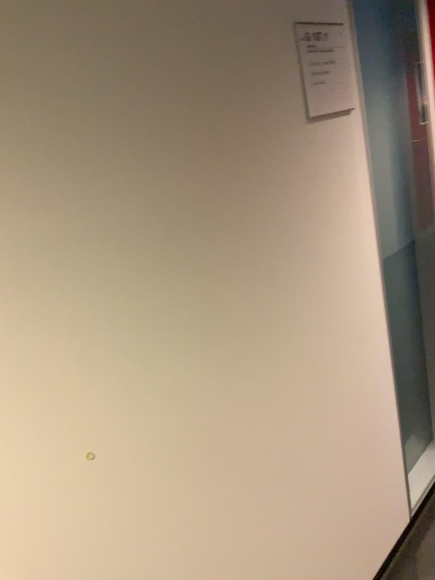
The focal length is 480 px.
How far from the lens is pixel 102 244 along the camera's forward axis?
79 cm

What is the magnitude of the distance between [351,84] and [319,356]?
74cm

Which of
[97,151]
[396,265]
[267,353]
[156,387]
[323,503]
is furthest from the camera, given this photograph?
[396,265]

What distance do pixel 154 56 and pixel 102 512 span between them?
0.79 metres

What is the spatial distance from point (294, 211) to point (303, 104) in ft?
0.85

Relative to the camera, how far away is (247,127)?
3.34 feet

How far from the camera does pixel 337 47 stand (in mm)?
1236

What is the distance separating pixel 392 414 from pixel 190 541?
2.93 ft

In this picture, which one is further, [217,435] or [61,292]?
[217,435]

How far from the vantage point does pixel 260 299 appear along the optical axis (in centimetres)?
108

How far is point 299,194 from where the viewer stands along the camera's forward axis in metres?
1.16

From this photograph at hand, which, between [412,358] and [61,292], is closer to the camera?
[61,292]

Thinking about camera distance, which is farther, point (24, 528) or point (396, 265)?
point (396, 265)

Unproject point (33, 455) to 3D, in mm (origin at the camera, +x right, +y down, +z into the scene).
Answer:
(-272, 256, 719)

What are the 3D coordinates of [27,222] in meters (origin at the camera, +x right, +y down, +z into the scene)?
(-0.27, -0.09, 0.69)

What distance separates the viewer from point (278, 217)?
3.64 feet

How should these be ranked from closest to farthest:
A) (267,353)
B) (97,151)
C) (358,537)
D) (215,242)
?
(97,151) → (215,242) → (267,353) → (358,537)

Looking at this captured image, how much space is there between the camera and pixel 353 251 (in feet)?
4.48

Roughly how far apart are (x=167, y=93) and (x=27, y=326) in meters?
0.47

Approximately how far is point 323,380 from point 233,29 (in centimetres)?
87

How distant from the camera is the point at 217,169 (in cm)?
96

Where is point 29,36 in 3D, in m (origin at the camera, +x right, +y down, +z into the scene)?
(-0.27, -0.35, 0.69)

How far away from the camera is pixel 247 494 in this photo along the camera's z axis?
3.55 ft
